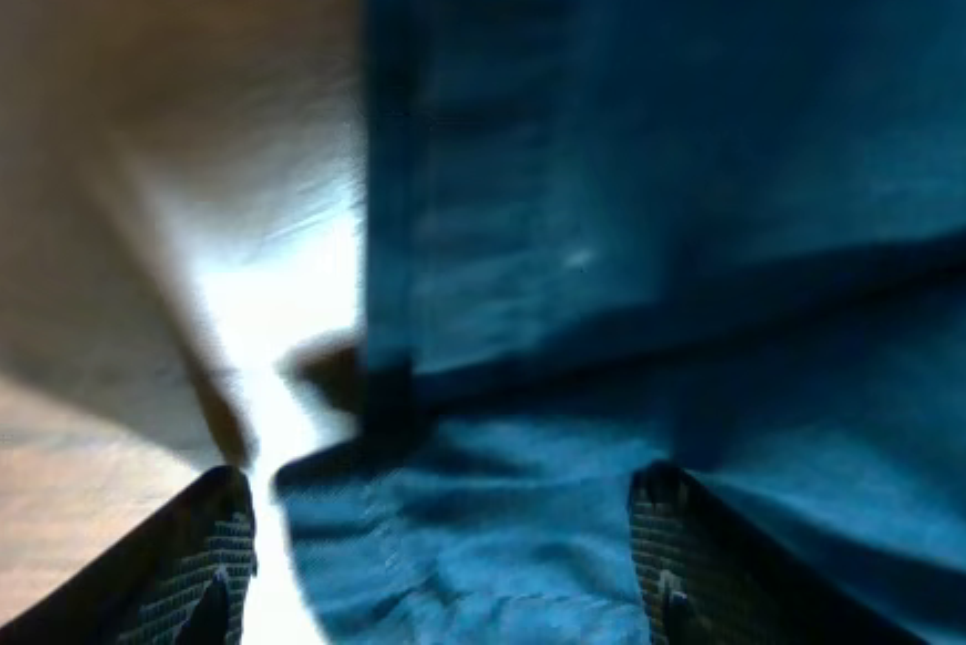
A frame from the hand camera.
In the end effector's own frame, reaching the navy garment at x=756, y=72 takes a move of 0.031 metres right, 0.057 metres up and 0.000 metres back.
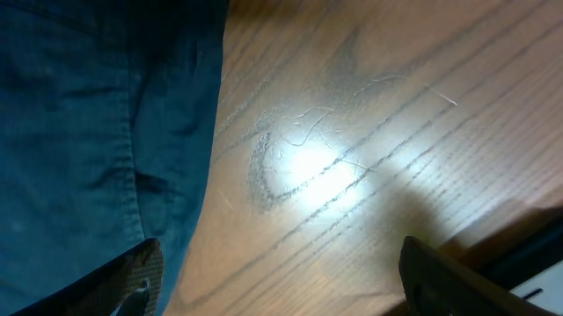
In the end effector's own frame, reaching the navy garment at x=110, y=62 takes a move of 0.100 metres left, 0.052 metres up and 0.102 metres forward.
